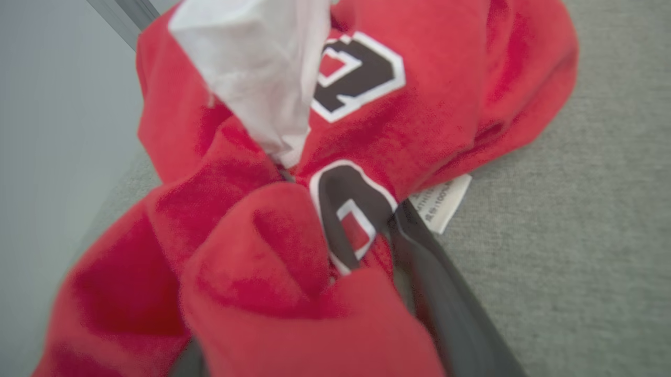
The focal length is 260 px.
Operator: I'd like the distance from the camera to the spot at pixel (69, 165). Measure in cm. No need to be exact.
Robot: 39 cm
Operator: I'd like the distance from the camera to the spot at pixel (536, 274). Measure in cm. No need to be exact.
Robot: 7 cm
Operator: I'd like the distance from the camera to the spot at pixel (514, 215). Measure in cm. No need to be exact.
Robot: 8 cm
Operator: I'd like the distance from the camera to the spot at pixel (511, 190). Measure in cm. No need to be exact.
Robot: 8 cm
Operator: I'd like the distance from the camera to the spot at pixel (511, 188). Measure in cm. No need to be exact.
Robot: 8 cm
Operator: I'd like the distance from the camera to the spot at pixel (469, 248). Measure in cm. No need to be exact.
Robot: 8 cm
